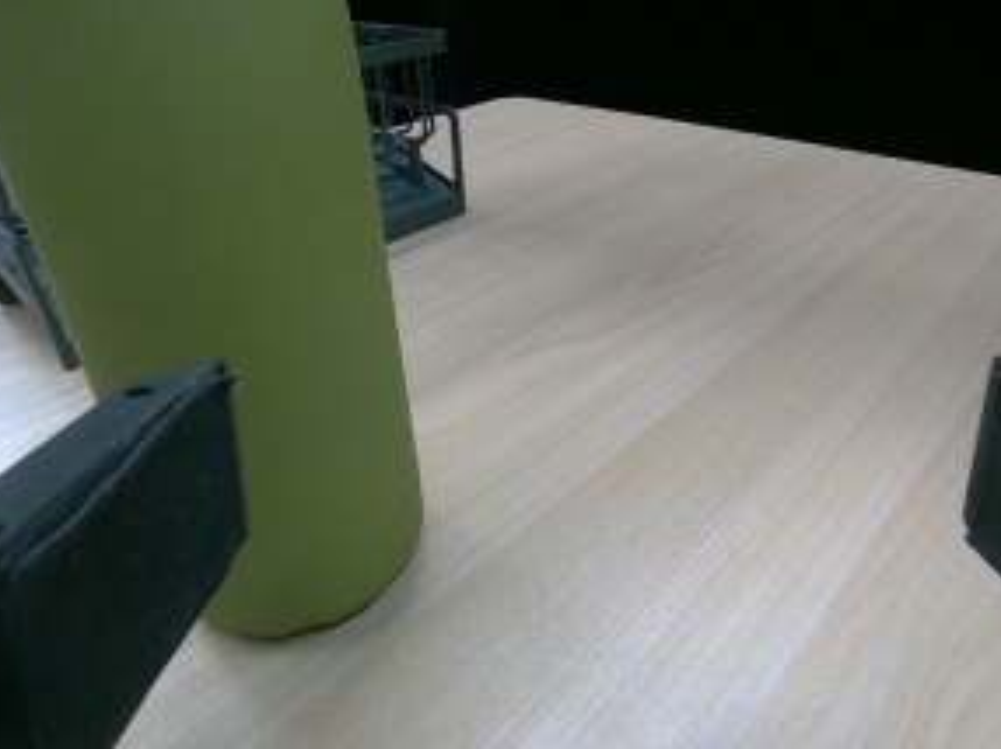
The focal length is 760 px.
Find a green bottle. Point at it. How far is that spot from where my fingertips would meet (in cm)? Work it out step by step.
Where the fingertips would meet: at (610, 379), depth ≈ 11.4 cm
Green bottle: at (152, 22), depth ≈ 12.3 cm
Ahead = object depth − fingertip depth = 12.3 − 11.4 = 0.9 cm
Right of the fingertips ≈ -7.4 cm
Down from the fingertips ≈ -5.7 cm
Straight-line distance = √(ahead² + right² + down²) = √(0.9² + (-7.4)² + (-5.7)²) = 9.4 cm
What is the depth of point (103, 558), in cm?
6.4
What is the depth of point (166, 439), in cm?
7.4
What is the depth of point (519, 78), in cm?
114.8
